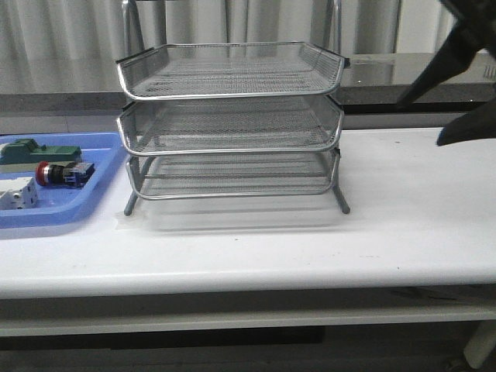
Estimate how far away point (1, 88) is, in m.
1.409
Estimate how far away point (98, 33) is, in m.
1.409
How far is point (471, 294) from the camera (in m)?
0.573
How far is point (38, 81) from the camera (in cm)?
139.3
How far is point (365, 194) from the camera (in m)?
0.550
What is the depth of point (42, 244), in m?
0.446
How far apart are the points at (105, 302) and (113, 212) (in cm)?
17.1
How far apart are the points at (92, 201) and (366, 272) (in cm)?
38.3
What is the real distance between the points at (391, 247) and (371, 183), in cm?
17.7
